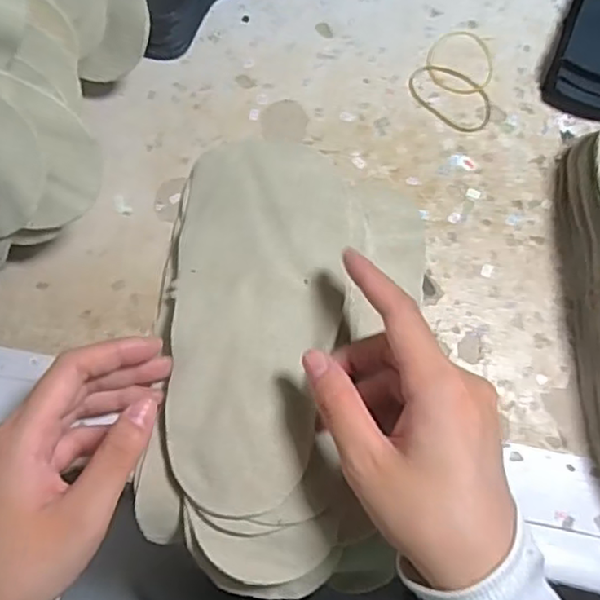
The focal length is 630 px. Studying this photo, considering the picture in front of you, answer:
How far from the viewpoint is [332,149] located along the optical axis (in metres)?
0.379

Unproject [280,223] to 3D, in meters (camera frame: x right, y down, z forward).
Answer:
(-0.011, -0.042, 0.344)

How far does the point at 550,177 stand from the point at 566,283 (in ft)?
0.220

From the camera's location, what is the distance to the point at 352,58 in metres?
0.399

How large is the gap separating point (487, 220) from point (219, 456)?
0.660ft

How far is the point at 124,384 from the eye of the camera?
0.313 meters

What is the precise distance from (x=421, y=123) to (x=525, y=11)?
11.2cm

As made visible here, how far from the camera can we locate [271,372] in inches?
12.51

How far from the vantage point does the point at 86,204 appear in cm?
31.3

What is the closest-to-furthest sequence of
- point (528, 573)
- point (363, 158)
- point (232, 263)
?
point (528, 573)
point (232, 263)
point (363, 158)

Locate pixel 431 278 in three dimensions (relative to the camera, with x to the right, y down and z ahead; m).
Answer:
(0.074, -0.012, 0.358)

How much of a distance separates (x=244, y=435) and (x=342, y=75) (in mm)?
231

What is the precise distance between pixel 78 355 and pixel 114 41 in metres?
0.187

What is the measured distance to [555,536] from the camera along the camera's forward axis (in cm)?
32.1

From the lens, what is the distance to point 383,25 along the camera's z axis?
15.96 inches

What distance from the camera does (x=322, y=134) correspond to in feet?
1.254

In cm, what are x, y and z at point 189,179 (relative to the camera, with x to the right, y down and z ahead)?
(-6.6, -7.1, 36.9)

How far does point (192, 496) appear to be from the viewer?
30.8cm

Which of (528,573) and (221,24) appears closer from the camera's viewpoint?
(528,573)

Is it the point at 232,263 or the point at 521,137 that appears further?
the point at 521,137

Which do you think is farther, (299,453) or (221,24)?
(221,24)

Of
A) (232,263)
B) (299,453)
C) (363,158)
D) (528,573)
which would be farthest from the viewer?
(363,158)

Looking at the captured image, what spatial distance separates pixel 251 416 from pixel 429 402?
98 millimetres
